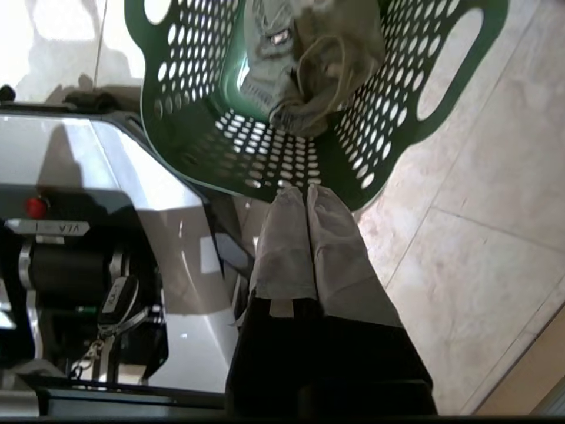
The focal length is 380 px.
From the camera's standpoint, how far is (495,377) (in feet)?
3.054

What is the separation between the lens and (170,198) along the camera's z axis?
49.4 centimetres

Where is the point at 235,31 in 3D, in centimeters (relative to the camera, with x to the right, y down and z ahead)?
(-7.7, -29.5, 61.9)

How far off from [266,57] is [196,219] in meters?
0.299

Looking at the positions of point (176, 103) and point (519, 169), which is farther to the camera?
point (519, 169)

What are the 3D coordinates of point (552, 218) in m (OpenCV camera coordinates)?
(0.537, 0.013, 0.765)

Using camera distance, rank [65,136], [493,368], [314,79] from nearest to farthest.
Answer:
[65,136] → [314,79] → [493,368]

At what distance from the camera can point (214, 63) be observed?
0.589 meters

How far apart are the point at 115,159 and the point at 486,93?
62.7 centimetres

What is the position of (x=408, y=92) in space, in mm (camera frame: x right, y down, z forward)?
(139, -134, 426)

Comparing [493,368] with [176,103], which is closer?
[176,103]

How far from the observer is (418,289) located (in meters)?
0.838

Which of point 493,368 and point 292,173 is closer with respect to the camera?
point 292,173

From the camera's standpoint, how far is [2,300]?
618 millimetres

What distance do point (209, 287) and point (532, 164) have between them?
63.6 centimetres

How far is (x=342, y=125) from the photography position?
1.883 feet

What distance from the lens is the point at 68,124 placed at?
0.455 m

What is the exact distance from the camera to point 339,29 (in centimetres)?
54.0

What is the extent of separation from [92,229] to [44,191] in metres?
0.081

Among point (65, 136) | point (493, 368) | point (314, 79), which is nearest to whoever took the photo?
point (65, 136)

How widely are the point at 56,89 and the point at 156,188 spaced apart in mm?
381

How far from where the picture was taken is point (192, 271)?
540 mm

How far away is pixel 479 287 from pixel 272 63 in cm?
63.4
